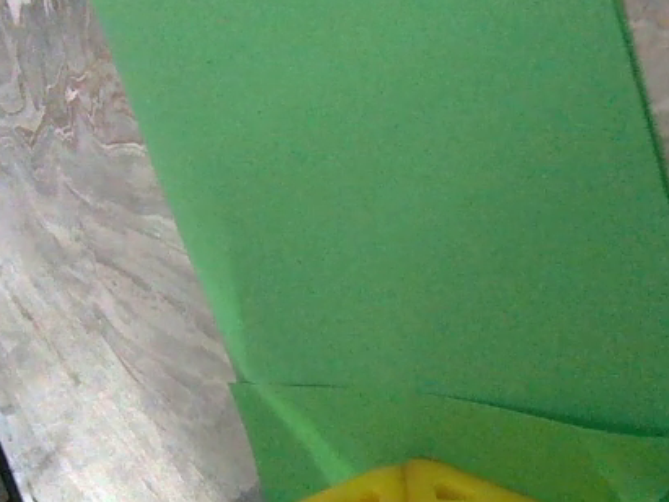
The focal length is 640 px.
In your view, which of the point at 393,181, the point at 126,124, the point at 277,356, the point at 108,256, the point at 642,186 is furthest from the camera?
the point at 108,256

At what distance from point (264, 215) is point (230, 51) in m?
0.03

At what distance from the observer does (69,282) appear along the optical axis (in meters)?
0.23

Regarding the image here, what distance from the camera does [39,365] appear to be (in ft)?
1.16

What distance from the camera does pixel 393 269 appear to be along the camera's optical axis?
0.08m

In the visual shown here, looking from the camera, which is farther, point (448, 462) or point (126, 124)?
point (126, 124)

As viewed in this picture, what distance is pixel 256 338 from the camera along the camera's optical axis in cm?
12.2

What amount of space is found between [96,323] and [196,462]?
6.7cm

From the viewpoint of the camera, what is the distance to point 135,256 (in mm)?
165

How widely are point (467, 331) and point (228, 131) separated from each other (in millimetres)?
54

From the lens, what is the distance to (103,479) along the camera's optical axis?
0.32 meters

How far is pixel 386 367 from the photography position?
9.1 cm

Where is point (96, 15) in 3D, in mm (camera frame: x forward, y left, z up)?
(136, 49, 49)

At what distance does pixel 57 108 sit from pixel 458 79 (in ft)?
0.48

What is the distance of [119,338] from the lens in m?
0.20

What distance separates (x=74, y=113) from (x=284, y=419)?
0.10 meters

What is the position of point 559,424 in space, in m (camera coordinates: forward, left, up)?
(0.067, -0.024, -0.019)

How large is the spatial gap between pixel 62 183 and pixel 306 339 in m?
0.12

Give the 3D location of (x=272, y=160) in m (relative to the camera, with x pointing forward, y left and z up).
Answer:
(0.098, 0.009, 0.014)

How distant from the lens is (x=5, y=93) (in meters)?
0.22

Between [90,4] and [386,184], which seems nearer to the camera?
[386,184]

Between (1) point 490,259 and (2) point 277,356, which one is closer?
(1) point 490,259

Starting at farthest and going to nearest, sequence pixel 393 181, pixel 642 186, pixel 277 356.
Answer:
pixel 277 356
pixel 393 181
pixel 642 186
